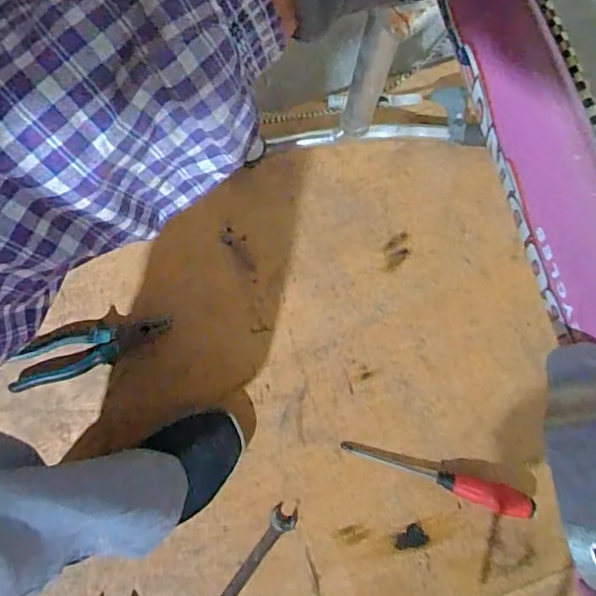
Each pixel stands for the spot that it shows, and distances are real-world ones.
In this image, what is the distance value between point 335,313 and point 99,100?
52.2 cm

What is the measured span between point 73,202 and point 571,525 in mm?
217

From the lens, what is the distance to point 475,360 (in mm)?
688

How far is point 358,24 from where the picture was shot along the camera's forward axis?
30.01 inches

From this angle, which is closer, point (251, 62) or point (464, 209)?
point (251, 62)

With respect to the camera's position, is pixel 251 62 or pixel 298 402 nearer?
pixel 251 62

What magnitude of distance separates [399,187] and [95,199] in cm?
57.2

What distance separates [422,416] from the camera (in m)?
0.670

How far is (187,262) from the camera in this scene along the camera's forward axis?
2.327 ft

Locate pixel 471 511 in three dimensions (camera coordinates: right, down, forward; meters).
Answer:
(0.201, 0.247, 0.642)

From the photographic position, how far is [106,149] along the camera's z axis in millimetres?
196

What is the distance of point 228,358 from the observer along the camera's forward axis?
0.683m

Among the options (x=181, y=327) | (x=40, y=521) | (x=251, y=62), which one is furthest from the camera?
(x=181, y=327)

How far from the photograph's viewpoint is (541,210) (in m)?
0.241

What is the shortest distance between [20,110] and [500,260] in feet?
2.098

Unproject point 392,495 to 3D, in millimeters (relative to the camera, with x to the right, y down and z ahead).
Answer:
(111, 230, 646)

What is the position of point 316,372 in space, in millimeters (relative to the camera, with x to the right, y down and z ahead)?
(22, 90, 671)

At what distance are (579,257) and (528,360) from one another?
506 mm

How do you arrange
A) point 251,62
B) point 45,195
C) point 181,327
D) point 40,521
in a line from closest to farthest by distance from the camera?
point 45,195, point 251,62, point 40,521, point 181,327

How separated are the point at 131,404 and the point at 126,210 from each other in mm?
494

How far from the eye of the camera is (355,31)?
0.761m

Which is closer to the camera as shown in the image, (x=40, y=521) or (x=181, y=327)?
(x=40, y=521)

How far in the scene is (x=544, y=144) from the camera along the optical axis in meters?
0.236
